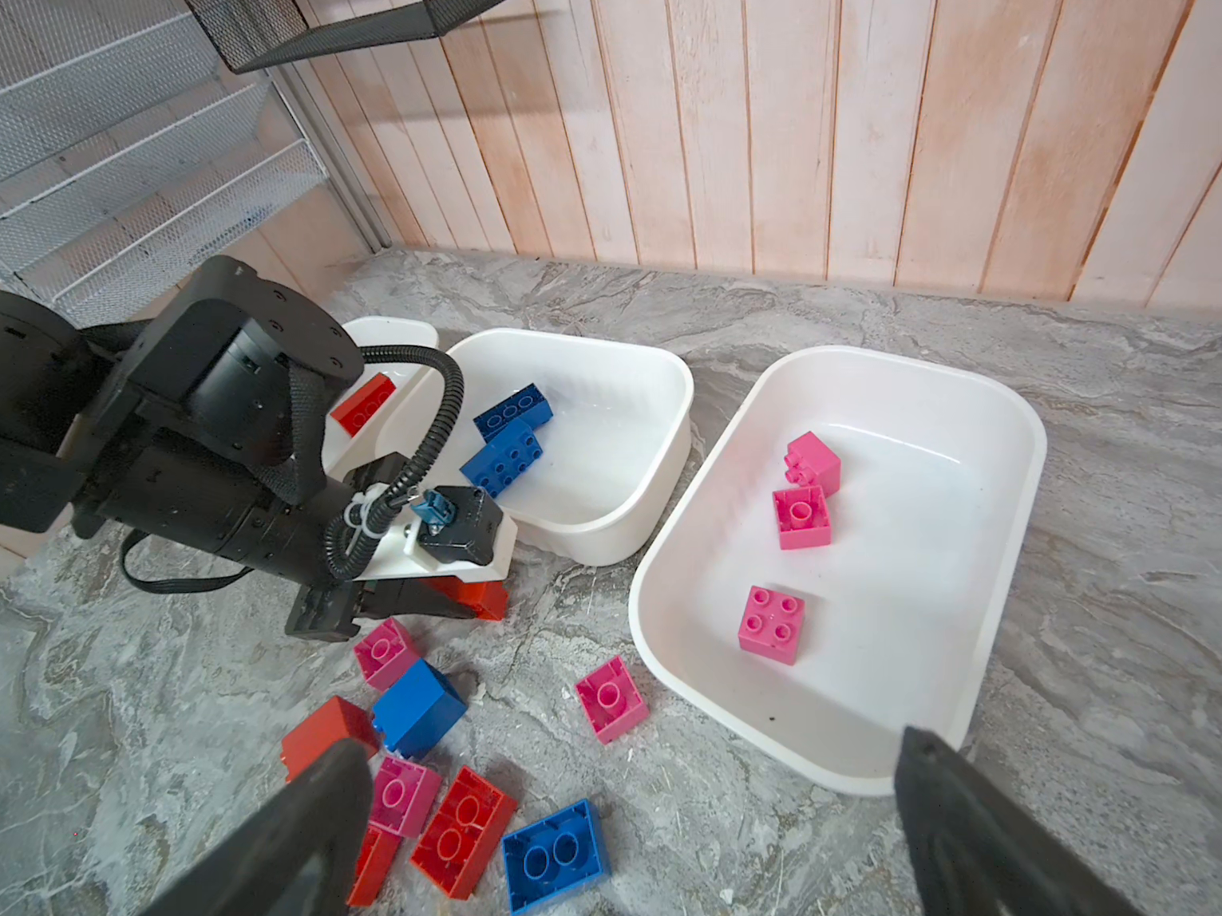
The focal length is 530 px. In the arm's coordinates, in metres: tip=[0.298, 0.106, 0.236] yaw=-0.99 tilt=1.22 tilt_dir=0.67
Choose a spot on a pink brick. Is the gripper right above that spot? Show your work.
Pink brick: pixel (776, 611)
Where the gripper would land: (733, 898)
Offset right in the image ≈ 0.044 m
Offset up in the image ≈ 0.122 m
Image right, in the arm's axes = (cos(yaw), sin(yaw)) = (cos(-0.99), sin(-0.99)) = (0.549, -0.836)
Image up, in the arm's axes = (-sin(yaw), cos(yaw)) = (0.836, 0.549)
Move = offset right × image right + offset up × image up = 0.044 × (0.549, -0.836) + 0.122 × (0.836, 0.549) = (0.126, 0.030) m
Target = tip + move = (0.298, 0.106) + (0.126, 0.030) = (0.424, 0.136) m
Distance to move = √(0.126² + 0.030²) = 0.130 m
Lined up (within 0.02 m)? 0.130 ≥ 0.02, so no
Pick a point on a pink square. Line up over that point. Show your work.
Pink square: pixel (403, 780)
Where the gripper would land: (733, 898)
Offset right in the image ≈ -0.181 m
Offset up in the image ≈ 0.056 m
Image right, in the arm's axes = (cos(yaw), sin(yaw)) = (cos(-0.99), sin(-0.99)) = (0.549, -0.836)
Image up, in the arm's axes = (-sin(yaw), cos(yaw)) = (0.836, 0.549)
Move = offset right × image right + offset up × image up = -0.181 × (0.549, -0.836) + 0.056 × (0.836, 0.549) = (-0.053, 0.182) m
Target = tip + move = (0.298, 0.106) + (-0.053, 0.182) = (0.245, 0.288) m
Distance to move = √((-0.053)² + 0.182²) = 0.190 m
Lined up already (within 0.02 m)? 0.190 ≥ 0.02, so no
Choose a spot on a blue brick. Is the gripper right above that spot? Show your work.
Blue brick: pixel (419, 707)
Where the gripper would land: (733, 898)
Offset right in the image ≈ -0.172 m
Offset up in the image ≈ 0.089 m
Image right, in the arm's axes = (cos(yaw), sin(yaw)) = (cos(-0.99), sin(-0.99)) = (0.549, -0.836)
Image up, in the arm's axes = (-sin(yaw), cos(yaw)) = (0.836, 0.549)
Move = offset right × image right + offset up × image up = -0.172 × (0.549, -0.836) + 0.089 × (0.836, 0.549) = (-0.020, 0.193) m
Target = tip + move = (0.298, 0.106) + (-0.020, 0.193) = (0.278, 0.299) m
Distance to move = √((-0.020)² + 0.193²) = 0.194 m
Lined up (within 0.02 m)? 0.194 ≥ 0.02, so no
